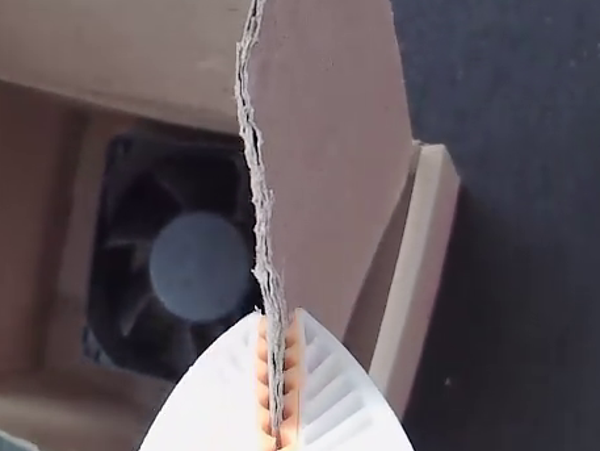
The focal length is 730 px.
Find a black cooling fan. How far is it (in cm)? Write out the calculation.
Position in the image: (173, 284)
Edges: (167, 377), (188, 139)
Size in pixels = sqrt((188 - 167)^2 + (377 - 139)^2) = 239 px
True size: about 9.4 cm
Depth = focal length * true size / size in pixels = 730 * 9.4 / 239 = 28.7 cm
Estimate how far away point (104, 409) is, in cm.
28.0
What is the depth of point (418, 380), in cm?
27.2
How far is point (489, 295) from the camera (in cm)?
26.7
